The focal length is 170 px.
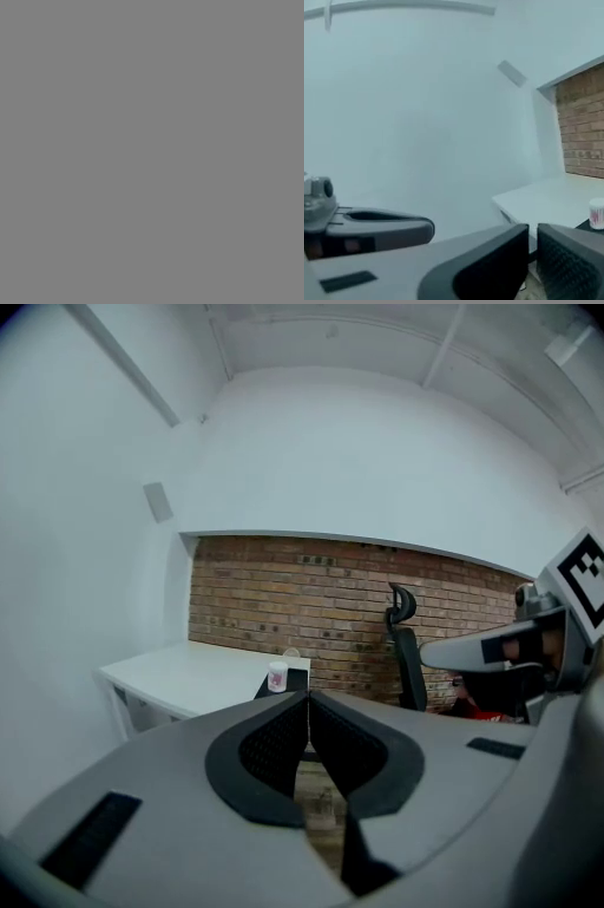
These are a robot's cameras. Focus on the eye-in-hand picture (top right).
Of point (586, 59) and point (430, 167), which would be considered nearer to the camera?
point (586, 59)

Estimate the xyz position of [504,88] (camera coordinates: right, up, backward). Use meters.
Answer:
(0.346, 0.453, -1.195)

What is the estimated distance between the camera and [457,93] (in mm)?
1159

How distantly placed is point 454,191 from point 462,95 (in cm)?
63.0

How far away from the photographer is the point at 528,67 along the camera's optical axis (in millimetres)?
1091

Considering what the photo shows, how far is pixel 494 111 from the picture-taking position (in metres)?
1.186

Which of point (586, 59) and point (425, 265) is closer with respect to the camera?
point (425, 265)

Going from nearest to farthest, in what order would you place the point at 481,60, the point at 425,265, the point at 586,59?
the point at 425,265, the point at 586,59, the point at 481,60

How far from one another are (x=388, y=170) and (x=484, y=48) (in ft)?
3.397

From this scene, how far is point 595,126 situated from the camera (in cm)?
74.5

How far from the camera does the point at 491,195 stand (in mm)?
1181

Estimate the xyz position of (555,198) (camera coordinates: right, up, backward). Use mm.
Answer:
(473, -251, -728)

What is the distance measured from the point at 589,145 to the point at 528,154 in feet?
1.495

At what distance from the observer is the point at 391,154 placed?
112.1 cm

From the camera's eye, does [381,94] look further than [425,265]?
Yes

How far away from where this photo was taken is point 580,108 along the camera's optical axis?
2.756 ft

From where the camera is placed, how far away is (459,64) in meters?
1.159

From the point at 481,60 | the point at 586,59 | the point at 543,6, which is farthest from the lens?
the point at 481,60

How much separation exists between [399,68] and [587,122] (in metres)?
1.231

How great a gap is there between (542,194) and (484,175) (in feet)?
1.429

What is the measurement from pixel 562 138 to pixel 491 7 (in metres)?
1.188

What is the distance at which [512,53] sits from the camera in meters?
1.169

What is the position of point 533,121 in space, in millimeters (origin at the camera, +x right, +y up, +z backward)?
(526, 196, -1084)
